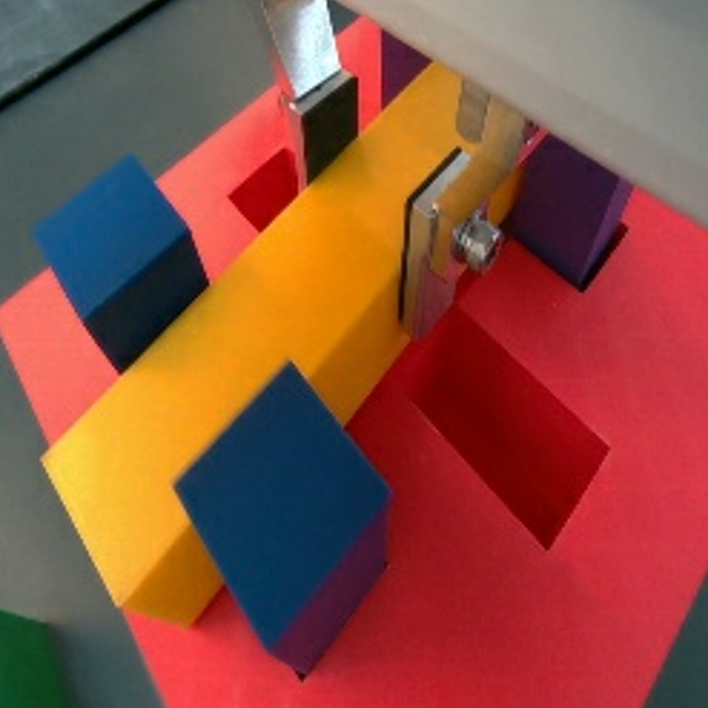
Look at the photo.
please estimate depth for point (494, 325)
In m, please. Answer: The camera is 0.161 m from point (494, 325).
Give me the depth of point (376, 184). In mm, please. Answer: That's 135 mm.
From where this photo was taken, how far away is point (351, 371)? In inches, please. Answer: Approximately 5.0 in.
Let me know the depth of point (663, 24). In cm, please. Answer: About 5.0 cm from the camera.
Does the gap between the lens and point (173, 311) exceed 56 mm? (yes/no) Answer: Yes.
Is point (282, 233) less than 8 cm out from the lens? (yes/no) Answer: No.
